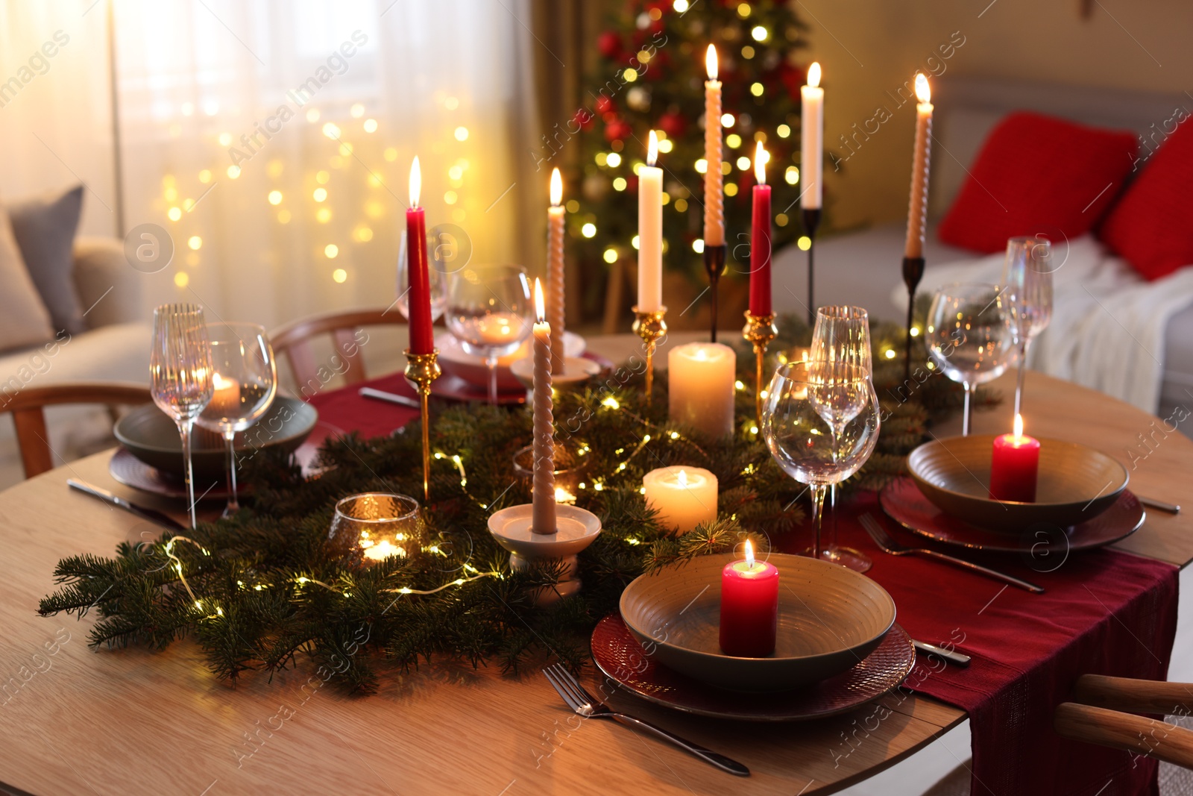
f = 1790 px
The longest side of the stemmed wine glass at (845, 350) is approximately 0.23 m.
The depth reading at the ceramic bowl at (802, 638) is 1.42 m.
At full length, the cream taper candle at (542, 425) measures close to 0.20 m.
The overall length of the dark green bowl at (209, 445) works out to 0.20 m.
